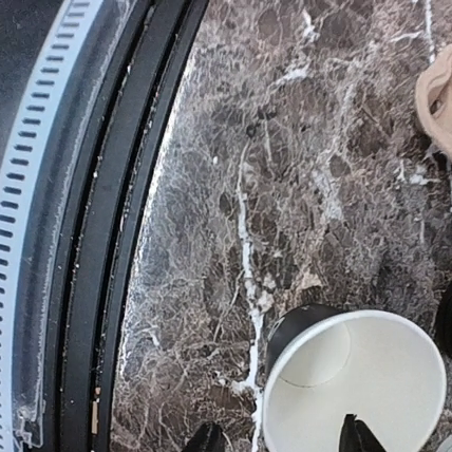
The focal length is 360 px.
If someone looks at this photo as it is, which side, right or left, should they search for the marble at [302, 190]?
Right.
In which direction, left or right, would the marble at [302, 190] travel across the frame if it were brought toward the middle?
Left.
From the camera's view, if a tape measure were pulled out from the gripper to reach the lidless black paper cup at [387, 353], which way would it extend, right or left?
Right.
